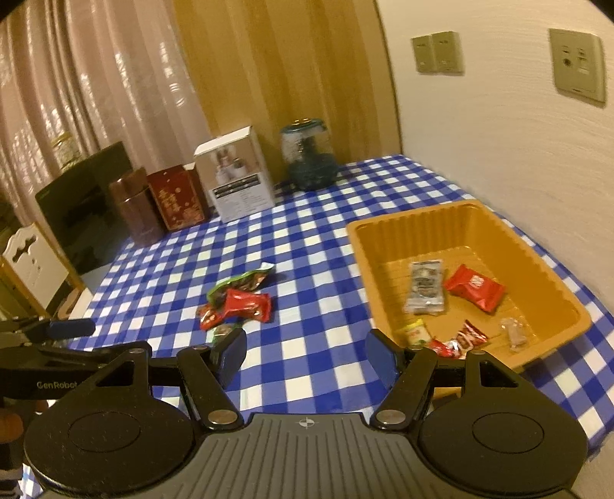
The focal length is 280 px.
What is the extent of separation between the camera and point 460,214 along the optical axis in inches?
14.78

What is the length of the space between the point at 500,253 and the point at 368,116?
1.810ft

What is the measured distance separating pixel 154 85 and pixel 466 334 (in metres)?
1.694

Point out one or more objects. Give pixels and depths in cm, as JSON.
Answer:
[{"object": "loose snacks", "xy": [238, 299], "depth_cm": 38.1}, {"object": "tray", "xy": [368, 269], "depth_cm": 30.9}]

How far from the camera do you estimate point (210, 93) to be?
593mm

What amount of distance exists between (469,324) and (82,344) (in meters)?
0.619

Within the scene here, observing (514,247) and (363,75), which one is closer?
(514,247)

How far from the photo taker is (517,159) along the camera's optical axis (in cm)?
34.0

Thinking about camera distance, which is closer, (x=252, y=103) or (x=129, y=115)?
(x=252, y=103)

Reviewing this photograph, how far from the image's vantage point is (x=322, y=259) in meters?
0.453

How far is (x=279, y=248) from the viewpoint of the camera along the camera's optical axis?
50.9 cm

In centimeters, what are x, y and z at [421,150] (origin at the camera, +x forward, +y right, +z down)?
(65.5, 29.9, -29.5)

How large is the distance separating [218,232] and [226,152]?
0.589 ft

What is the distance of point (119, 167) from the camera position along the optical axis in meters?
0.845

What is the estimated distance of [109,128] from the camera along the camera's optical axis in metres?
1.221

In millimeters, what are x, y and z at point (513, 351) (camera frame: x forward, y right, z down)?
(237, 222, 92)

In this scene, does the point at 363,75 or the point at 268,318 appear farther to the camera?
the point at 363,75

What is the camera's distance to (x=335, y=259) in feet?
1.461
